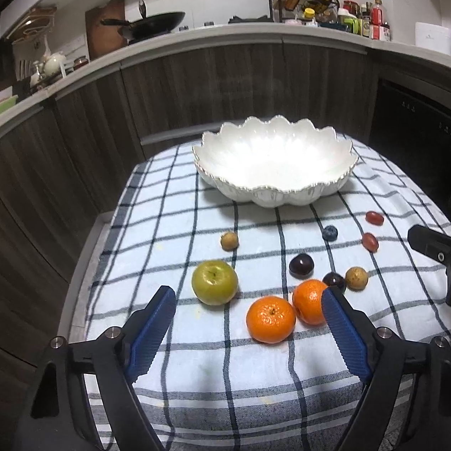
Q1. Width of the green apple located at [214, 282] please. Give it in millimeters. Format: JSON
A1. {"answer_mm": 46}

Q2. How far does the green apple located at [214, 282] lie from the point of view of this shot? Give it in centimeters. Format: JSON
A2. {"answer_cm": 20.4}

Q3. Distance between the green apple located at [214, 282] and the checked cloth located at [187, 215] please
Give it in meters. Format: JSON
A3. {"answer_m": 0.160}

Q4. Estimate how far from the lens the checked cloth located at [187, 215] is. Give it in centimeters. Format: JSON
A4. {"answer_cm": 33.2}

